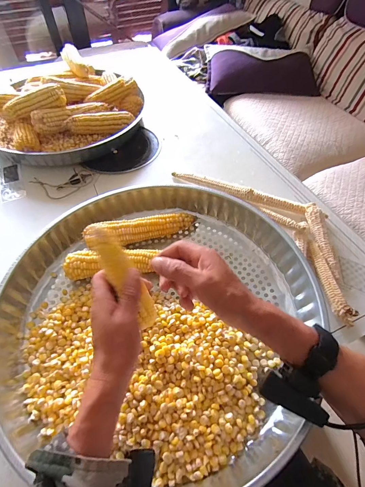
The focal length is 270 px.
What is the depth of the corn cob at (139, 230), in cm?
53.9
